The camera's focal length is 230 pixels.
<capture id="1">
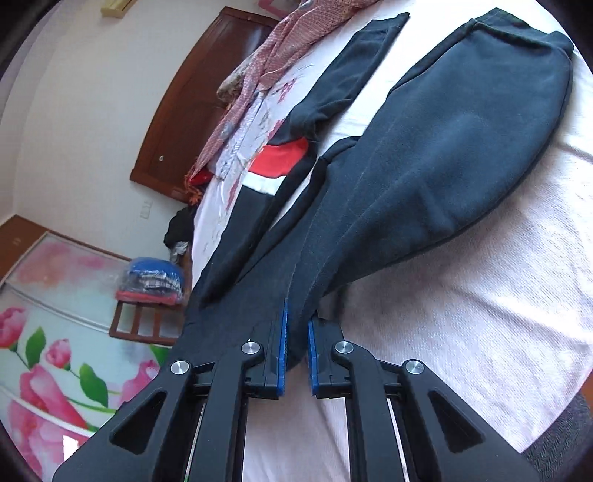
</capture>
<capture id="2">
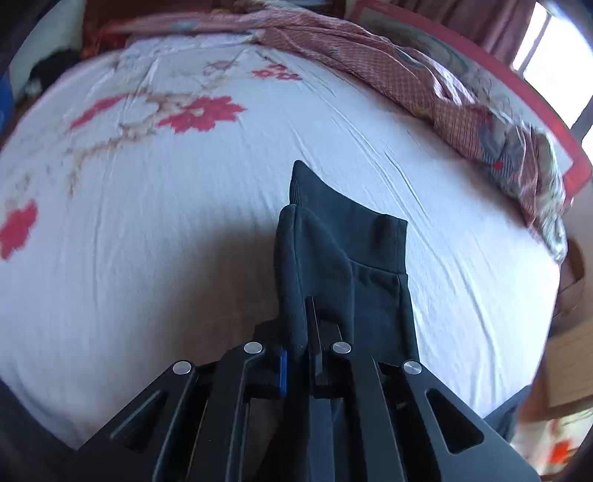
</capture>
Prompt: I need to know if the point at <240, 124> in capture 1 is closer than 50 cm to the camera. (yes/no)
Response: no

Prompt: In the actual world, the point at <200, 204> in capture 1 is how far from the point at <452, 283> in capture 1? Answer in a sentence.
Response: As the crow flies, the point at <200, 204> in capture 1 to the point at <452, 283> in capture 1 is 143.4 cm.

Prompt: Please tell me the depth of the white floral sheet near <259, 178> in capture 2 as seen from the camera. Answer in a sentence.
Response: Relative to the camera, the white floral sheet near <259, 178> in capture 2 sits at a depth of 22.0 cm.

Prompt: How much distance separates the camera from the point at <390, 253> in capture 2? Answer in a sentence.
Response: The camera sees the point at <390, 253> in capture 2 at a depth of 19.7 cm.

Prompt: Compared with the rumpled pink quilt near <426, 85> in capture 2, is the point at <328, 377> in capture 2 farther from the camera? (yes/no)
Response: no

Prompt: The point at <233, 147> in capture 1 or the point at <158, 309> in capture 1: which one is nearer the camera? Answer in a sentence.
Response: When the point at <233, 147> in capture 1 and the point at <158, 309> in capture 1 are compared by distance to the camera, the closer is the point at <233, 147> in capture 1.

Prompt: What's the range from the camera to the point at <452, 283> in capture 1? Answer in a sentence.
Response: The z-distance from the camera to the point at <452, 283> in capture 1 is 12.1 cm.

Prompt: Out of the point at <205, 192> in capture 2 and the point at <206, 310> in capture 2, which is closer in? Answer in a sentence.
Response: In the comparison between the point at <205, 192> in capture 2 and the point at <206, 310> in capture 2, the closer to the camera is the point at <206, 310> in capture 2.

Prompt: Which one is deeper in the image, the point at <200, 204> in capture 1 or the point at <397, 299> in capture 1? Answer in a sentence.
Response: Between the point at <397, 299> in capture 1 and the point at <200, 204> in capture 1, the greater distance from the camera belongs to the point at <200, 204> in capture 1.

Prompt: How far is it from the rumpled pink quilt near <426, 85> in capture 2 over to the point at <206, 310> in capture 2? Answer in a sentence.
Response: The distance from the rumpled pink quilt near <426, 85> in capture 2 to the point at <206, 310> in capture 2 is 59.7 cm.

